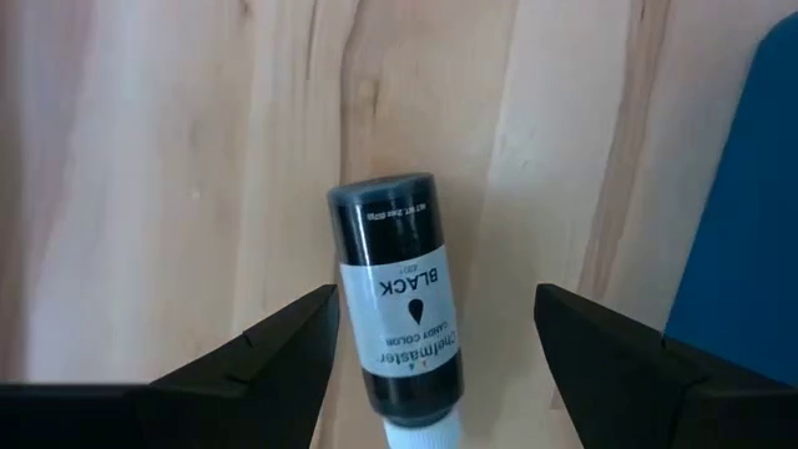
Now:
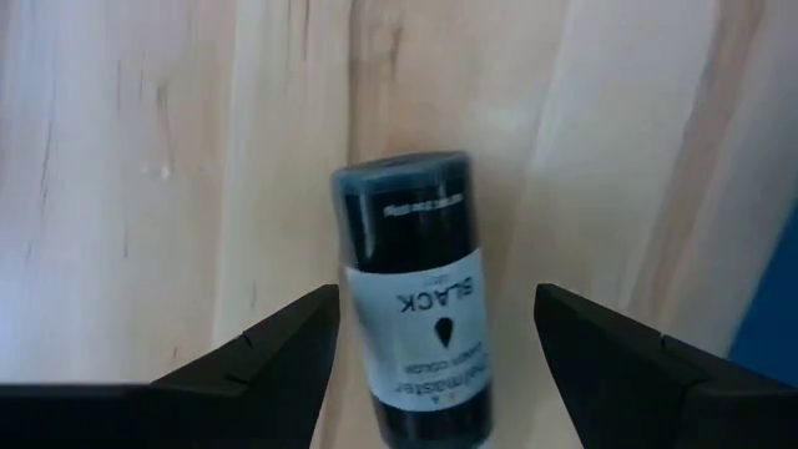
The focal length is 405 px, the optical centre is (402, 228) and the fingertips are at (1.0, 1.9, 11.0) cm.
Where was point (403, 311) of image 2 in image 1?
[383, 294]
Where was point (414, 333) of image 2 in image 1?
[392, 312]
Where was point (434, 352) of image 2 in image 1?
[409, 327]
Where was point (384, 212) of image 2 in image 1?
[367, 218]
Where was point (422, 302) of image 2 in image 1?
[397, 287]
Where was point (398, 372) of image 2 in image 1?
[381, 345]
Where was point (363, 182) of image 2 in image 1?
[351, 196]
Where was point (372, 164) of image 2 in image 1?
[358, 183]
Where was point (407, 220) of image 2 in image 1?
[384, 223]
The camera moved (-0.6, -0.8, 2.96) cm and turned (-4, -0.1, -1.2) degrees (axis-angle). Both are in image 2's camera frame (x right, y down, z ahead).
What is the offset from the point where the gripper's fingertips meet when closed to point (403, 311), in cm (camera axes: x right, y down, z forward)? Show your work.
Match in image 1: (383, 294)
Lens distortion: small
With the camera's turn undone = (383, 294) rotated by (4, 0.1, 1.2) degrees = (383, 265)
Disparity in y = 265 - 311 = -46 px
Pixels from centre = 265 - 228 = 37 px
Depth = (focal length * move down - pixels from centre * move ahead) / disparity = (405 * (-0.8) - 37 * 2.96) / (-46) = (-324 - 109.52) / (-46) = -433.52 / (-46) = 9.4 cm
Right of the camera = (x - centre x) * depth / focal length = (403 - 402) * 9.4 / 405 = 0.0 cm
Down from the camera = (y - centre y) * depth / focal length = (311 - 228) * 9.4 / 405 = 1.9 cm
From the fingertips = (right, down, depth) - fingertips = (0.0, 1.9, 9.4) - (1.0, 1.9, 11.0) = (-1.0, 0.0, -1.6) cm
Between the fingers? yes
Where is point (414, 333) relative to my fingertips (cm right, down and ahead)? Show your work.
Match in image 1: (392, 312)
Lens distortion: small
With the camera's turn undone = (392, 312) rotated by (4, 0.1, 1.2) degrees = (391, 283)
Disparity in y = 283 - 333 = -50 px
Pixels from centre = 283 - 228 = 55 px
Depth = (focal length * move down - pixels from centre * move ahead) / disparity = (405 * (-0.8) - 55 * 2.96) / (-50) = (-324 - 162.8) / (-50) = -486.8 / (-50) = 9.7 cm
Right of the camera = (x - centre x) * depth / focal length = (414 - 402) * 9.7 / 405 = 0.3 cm
Down from the camera = (y - centre y) * depth / focal length = (333 - 228) * 9.7 / 405 = 2.5 cm
From the fingertips = (right, down, depth) - fingertips = (0.3, 2.5, 9.7) - (1.0, 1.9, 11.0) = (-0.7, 0.6, -1.3) cm
Between the fingers? yes
